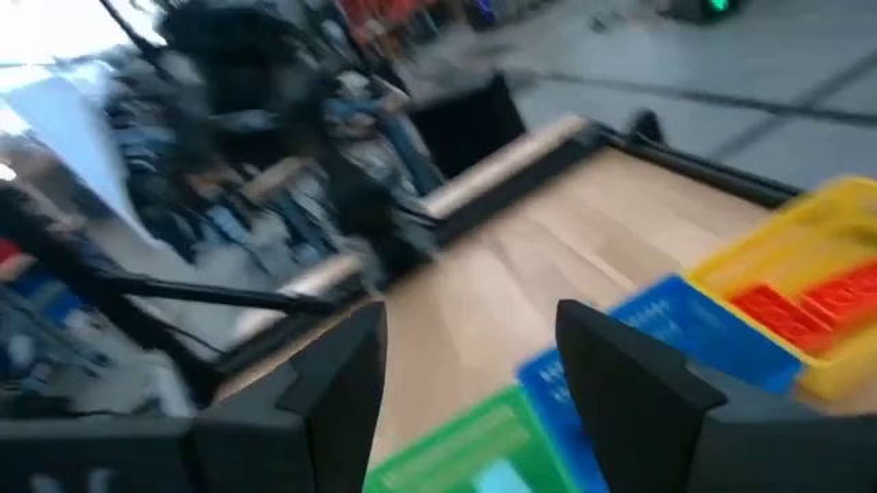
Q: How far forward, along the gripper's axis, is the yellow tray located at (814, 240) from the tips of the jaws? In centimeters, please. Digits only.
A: 23.3
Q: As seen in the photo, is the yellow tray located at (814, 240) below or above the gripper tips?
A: above
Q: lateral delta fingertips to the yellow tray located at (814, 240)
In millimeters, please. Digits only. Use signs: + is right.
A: 291
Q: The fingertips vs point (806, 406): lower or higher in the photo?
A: higher
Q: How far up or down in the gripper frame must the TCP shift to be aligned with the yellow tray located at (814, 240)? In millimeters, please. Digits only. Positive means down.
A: 66
